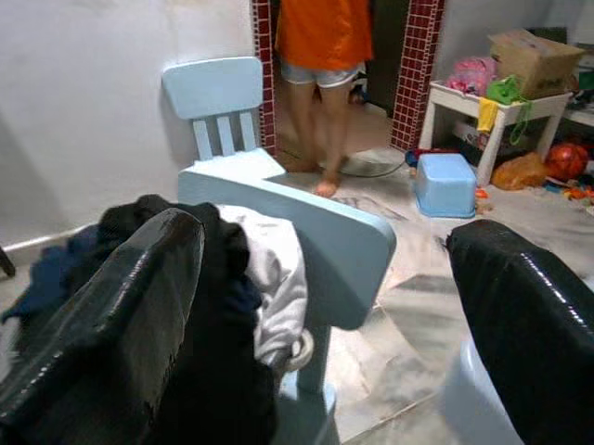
Is the spot at [207, 324] in front of the spot at [216, 213], as seen from the camera? Reply YES or NO.

YES

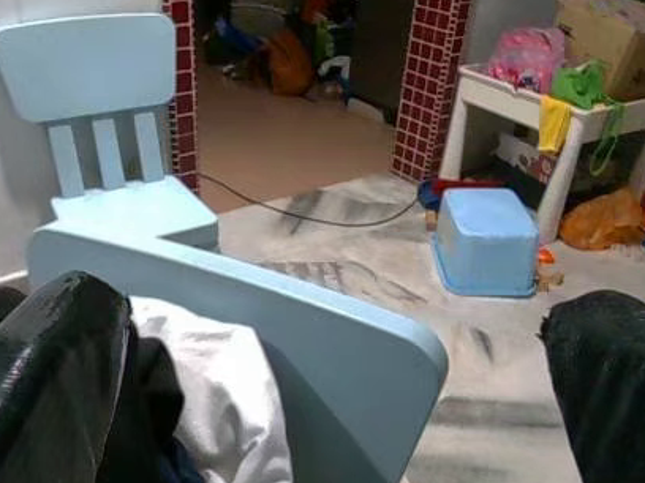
Is the spot at [373, 289] in front of the spot at [252, 332], as seen from the camera? Reply YES or NO.

NO

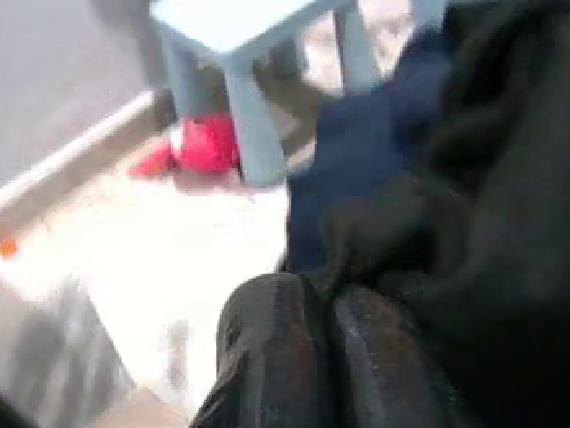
Is the spot at [260, 226] in front of the spot at [324, 164], as seen from the camera? Reply YES or NO.

NO

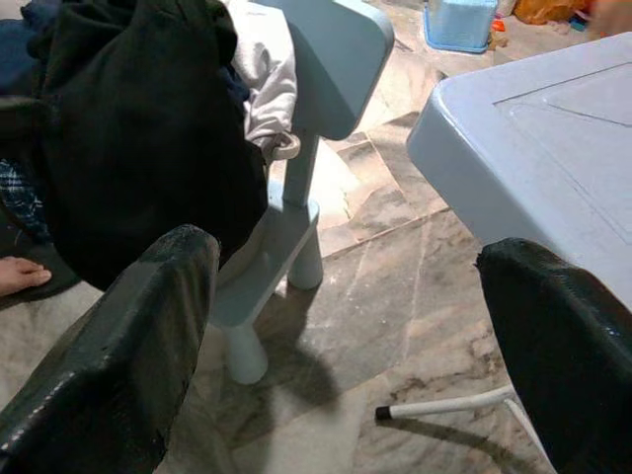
Is the spot at [342, 454] in front of the spot at [564, 283], as seen from the camera? Reply YES or NO.

NO

